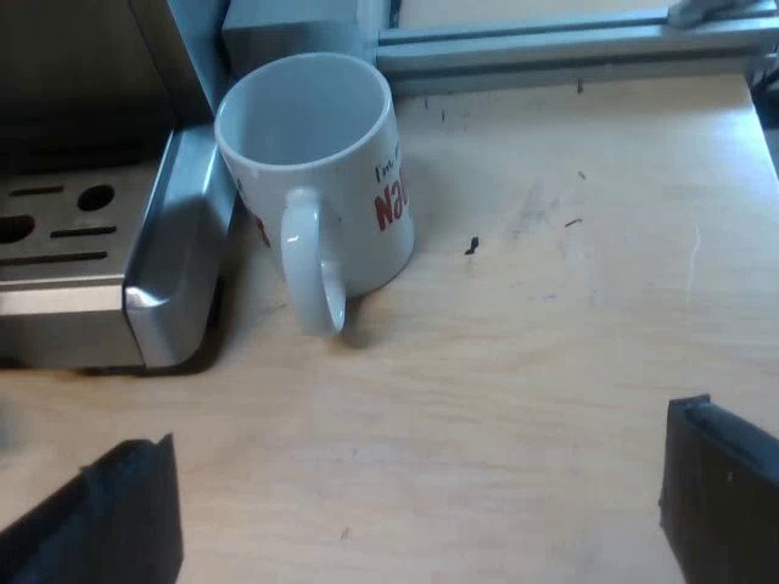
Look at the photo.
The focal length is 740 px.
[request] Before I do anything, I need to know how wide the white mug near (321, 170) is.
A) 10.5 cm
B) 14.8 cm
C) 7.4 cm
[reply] C) 7.4 cm
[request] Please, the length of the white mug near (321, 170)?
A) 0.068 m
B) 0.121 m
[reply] B) 0.121 m
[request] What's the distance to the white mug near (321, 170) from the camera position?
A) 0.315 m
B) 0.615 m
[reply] A) 0.315 m
